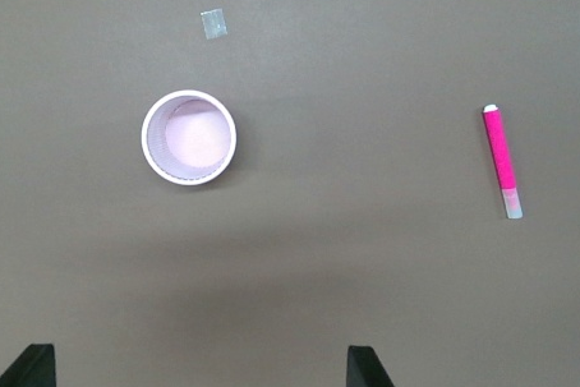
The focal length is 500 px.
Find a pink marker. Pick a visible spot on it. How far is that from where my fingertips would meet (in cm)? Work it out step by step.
Where the fingertips would meet: pixel (202, 357), depth ≈ 16.4 cm
Pink marker: pixel (492, 116), depth ≈ 54.3 cm
Ahead = object depth - fingertip depth = 54.3 - 16.4 = 37.9 cm
Right of the fingertips ≈ 29.6 cm
Down from the fingertips ≈ -12.1 cm
Distance = √(ahead² + right² + down²) = √(37.9² + 29.6² + (-12.1)²) = 49.6 cm
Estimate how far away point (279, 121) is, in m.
0.559
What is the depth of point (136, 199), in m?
0.574
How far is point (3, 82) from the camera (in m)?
0.563
